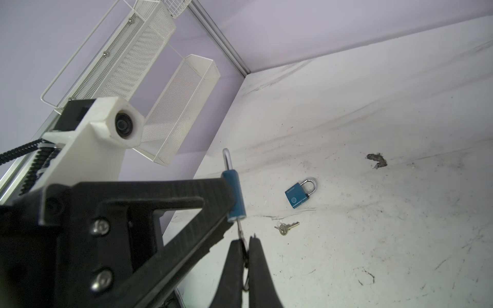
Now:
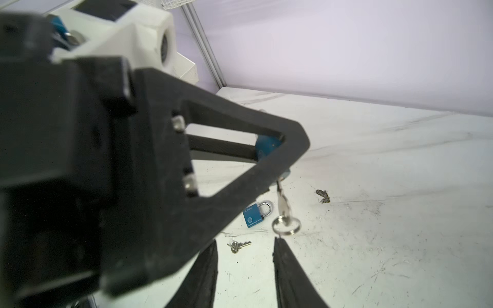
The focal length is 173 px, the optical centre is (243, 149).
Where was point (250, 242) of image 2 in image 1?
[298, 222]
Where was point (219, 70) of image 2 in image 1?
[240, 59]
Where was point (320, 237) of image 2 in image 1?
[380, 207]
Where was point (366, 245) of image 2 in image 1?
[449, 209]
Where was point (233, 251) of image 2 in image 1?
[282, 233]
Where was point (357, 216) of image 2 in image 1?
[429, 175]
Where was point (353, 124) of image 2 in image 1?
[407, 64]
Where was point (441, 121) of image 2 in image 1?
out of view
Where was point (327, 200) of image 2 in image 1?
[383, 164]
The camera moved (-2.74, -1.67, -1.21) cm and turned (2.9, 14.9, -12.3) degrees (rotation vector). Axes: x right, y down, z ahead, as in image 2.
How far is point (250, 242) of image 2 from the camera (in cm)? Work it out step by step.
Match in image 1: (298, 222)
Lens distortion: small, but non-square pixels can throw off triangulation
Depth by eye ≈ 34.7 cm
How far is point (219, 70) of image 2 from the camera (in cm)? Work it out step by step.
Match in image 1: (240, 59)
Lens distortion: small, but non-square pixels can throw off triangulation
Depth by eye ≈ 75.0 cm
